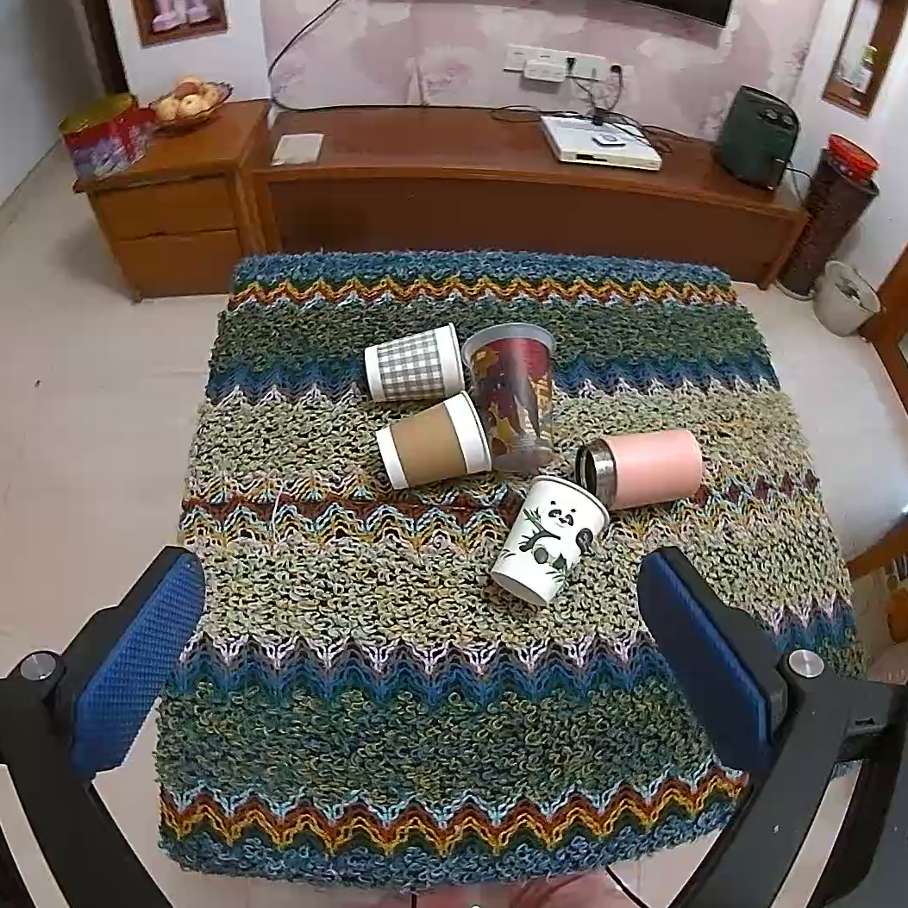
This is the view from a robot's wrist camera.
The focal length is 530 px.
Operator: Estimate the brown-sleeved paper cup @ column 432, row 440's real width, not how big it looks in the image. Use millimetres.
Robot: 80
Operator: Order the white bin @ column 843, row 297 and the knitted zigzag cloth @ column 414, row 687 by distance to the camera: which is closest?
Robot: knitted zigzag cloth
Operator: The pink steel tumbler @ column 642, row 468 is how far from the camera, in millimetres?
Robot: 409
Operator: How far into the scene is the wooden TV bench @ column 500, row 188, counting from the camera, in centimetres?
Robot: 132.6
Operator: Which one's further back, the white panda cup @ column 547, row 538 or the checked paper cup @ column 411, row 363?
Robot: checked paper cup
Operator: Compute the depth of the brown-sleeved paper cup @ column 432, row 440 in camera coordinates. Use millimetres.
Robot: 422
